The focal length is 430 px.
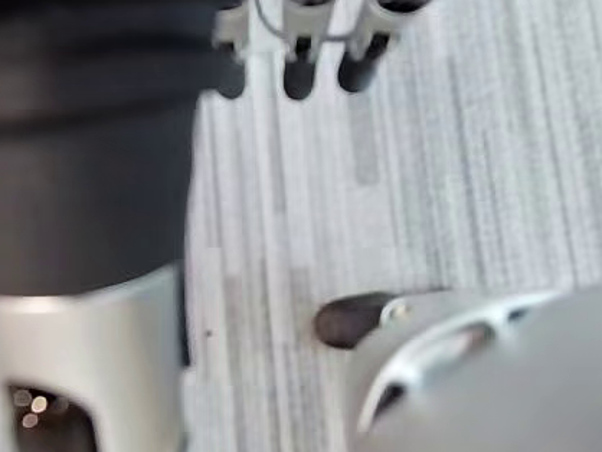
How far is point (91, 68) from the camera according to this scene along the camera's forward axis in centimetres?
4.1

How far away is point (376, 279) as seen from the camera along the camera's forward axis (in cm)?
55.4

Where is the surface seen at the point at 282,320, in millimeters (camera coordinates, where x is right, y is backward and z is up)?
(-25, -571, -121)

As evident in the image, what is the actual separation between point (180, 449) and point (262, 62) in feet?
1.994

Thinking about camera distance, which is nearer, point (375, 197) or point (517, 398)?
point (517, 398)

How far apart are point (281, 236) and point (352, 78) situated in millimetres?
430

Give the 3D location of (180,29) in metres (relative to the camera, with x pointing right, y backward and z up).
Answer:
(-0.013, -0.046, 0.022)

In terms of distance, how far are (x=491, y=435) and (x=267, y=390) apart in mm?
475

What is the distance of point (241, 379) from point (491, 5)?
0.565 metres

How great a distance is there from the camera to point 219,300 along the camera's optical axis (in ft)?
1.934

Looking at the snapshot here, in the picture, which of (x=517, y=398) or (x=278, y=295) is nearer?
(x=517, y=398)

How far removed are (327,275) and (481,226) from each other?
0.184 meters

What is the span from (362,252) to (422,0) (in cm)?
47.5

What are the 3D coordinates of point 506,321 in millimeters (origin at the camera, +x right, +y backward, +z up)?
(74, -176, -35)

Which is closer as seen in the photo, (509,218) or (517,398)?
(517,398)

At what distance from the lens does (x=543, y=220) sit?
525 mm

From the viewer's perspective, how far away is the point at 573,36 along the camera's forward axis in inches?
21.06

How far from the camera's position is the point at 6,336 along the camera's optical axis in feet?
0.159

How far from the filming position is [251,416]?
1.869ft

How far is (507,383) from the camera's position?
0.141 metres

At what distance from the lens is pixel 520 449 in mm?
118
